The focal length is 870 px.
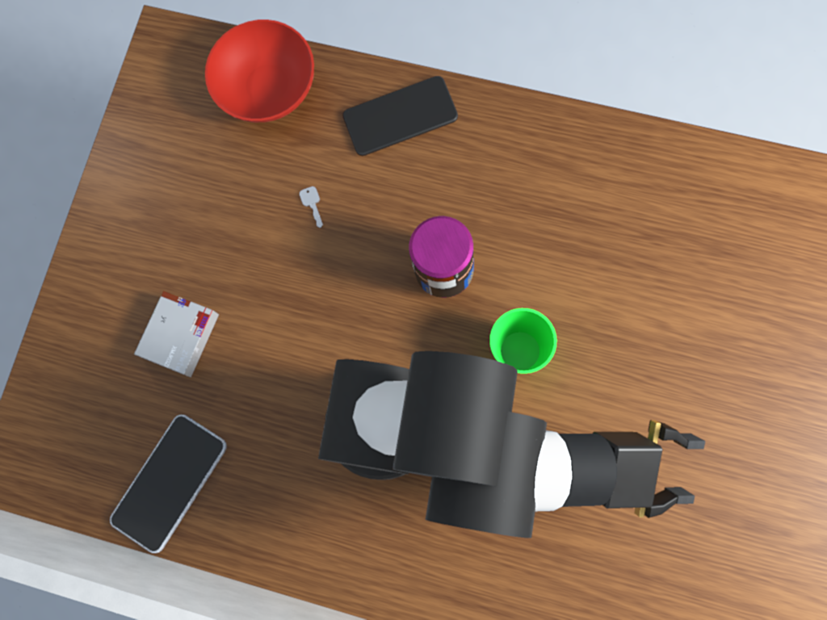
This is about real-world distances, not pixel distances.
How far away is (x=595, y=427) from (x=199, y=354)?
49.9 centimetres

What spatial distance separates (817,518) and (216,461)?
0.714 metres

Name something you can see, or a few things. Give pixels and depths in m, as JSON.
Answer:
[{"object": "box", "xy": [177, 333], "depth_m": 1.086}, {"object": "can", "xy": [442, 256], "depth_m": 0.998}]

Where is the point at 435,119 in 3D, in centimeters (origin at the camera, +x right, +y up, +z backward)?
(2.9, 24.9, -114.3)

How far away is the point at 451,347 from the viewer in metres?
1.086

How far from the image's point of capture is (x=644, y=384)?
106.0 centimetres

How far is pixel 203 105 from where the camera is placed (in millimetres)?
1179

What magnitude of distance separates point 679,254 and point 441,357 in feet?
1.477

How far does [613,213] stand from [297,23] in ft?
3.754

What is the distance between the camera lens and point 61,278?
1.141 m

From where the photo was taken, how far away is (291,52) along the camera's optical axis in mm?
1170

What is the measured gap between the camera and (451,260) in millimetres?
996

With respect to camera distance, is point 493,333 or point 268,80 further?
point 268,80

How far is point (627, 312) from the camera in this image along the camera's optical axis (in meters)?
1.080

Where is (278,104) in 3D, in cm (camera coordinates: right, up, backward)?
(-18.1, 27.4, -116.7)

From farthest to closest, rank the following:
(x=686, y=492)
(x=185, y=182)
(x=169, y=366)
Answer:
(x=185, y=182) > (x=169, y=366) > (x=686, y=492)

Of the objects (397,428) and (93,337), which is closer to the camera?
(397,428)

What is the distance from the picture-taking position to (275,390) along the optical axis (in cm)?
109.0
